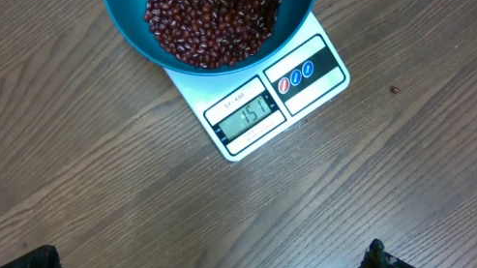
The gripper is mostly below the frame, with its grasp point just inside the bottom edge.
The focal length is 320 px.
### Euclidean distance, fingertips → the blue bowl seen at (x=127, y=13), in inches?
9.5

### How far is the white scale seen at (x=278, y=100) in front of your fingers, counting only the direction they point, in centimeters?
24.1

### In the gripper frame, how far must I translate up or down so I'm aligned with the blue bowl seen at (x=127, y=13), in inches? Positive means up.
2.4

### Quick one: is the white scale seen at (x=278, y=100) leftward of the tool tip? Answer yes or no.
No

